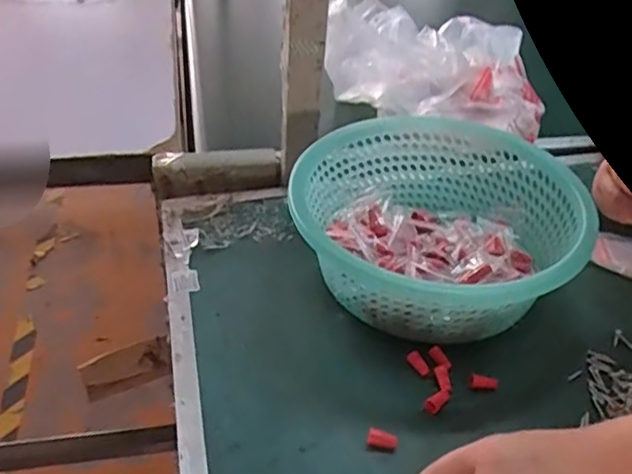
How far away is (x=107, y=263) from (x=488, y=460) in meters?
1.405

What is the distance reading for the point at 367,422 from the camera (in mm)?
514

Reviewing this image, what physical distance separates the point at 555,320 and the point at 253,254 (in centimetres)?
30.8

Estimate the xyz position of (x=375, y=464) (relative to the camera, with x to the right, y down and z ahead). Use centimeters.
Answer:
(4.6, 17.5, 48.5)

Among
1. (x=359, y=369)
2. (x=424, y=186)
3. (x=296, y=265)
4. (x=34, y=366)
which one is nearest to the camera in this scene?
(x=359, y=369)

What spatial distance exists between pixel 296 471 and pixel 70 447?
2.801 feet

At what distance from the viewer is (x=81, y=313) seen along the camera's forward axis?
156.0 cm

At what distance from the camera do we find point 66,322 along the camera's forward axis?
1.552 m

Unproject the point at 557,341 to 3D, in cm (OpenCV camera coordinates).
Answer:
(22.2, 9.5, 57.8)

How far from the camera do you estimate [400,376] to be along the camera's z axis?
1.811 feet

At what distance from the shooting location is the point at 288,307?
0.601m

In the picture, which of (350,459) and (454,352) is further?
(454,352)

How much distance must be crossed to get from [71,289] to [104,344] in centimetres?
19.9

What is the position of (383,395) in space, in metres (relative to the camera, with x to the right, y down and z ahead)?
(0.058, 0.134, 0.536)

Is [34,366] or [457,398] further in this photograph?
[34,366]

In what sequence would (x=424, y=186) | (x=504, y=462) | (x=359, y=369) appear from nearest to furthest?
(x=504, y=462)
(x=359, y=369)
(x=424, y=186)

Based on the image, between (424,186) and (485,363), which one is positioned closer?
(485,363)

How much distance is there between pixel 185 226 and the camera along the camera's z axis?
0.693 m

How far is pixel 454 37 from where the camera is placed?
101.4 cm

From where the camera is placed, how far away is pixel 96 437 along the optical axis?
1181mm

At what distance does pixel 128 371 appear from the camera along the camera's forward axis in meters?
1.215

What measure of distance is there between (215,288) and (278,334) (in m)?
0.092

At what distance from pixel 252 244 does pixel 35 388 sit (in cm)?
93.9
